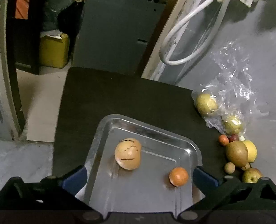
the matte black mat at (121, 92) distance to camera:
37.5 centimetres
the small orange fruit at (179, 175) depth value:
24.6 centimetres
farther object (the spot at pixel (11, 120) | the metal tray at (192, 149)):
The spot at pixel (11, 120)
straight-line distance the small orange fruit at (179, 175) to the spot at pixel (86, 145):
15.6 centimetres
